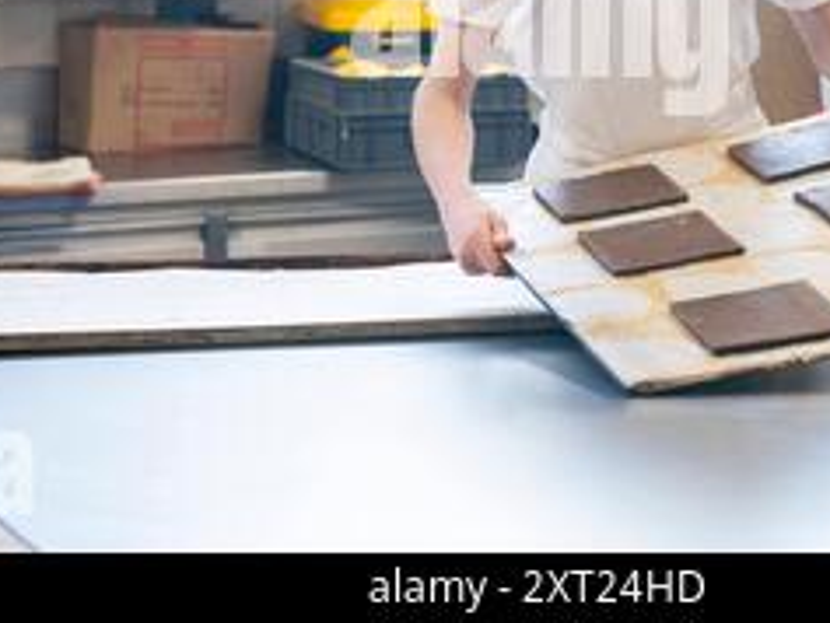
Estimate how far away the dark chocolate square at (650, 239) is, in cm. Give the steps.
Endpoints: (578, 235), (742, 250)
True size ≈ 18.6 cm
Size in pixels = √((742 - 578)² + (250 - 235)²) = 165 px
Focal length ≈ 2030 px
Depth = focal length × true size / size in pixels = 2030 × 18.6 / 165 = 228.8 cm
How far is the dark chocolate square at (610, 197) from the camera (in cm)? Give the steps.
Endpoints: (541, 206), (674, 180)
True size ≈ 16.0 cm
Size in pixels = √((674 - 541)² + (206 - 180)²) = 136 px
Depth = focal length × true size / size in pixels = 2030 × 16.0 / 136 = 238.8 cm
